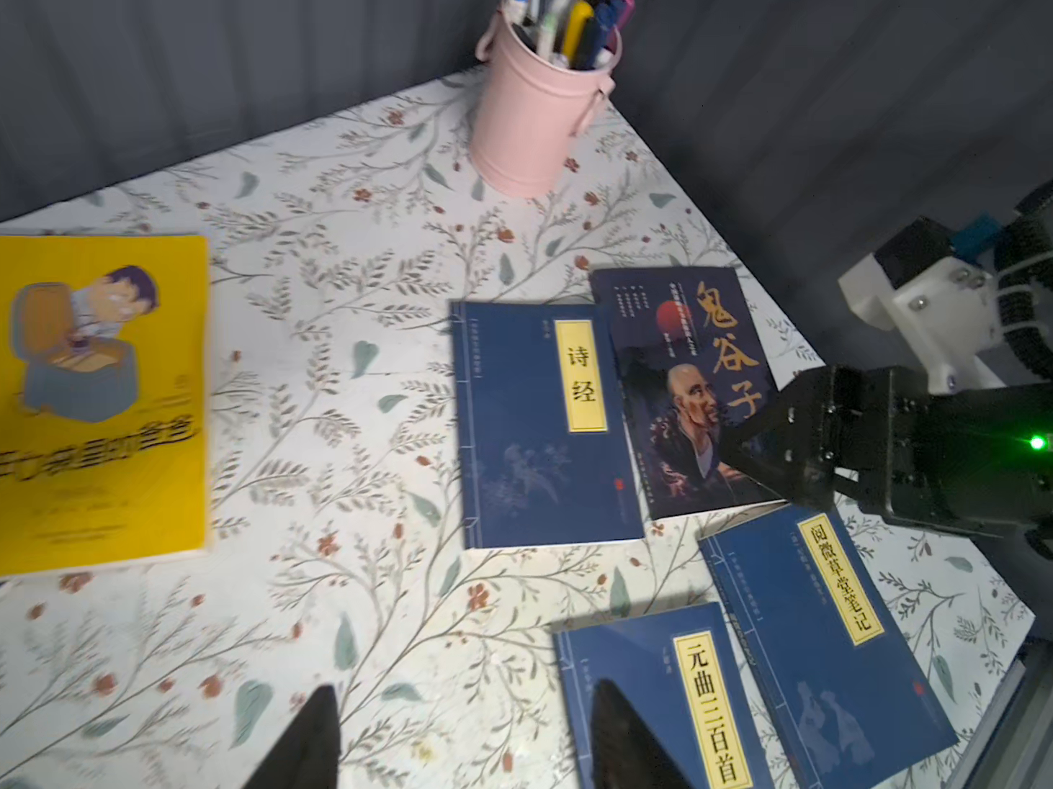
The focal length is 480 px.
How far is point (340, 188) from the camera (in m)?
0.410
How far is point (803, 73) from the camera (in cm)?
40.6
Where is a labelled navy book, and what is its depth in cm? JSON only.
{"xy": [858, 715], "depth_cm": 35.4}
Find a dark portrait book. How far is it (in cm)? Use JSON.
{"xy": [689, 352], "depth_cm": 42.2}
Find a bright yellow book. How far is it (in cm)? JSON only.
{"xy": [65, 466], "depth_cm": 28.4}
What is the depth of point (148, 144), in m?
0.371
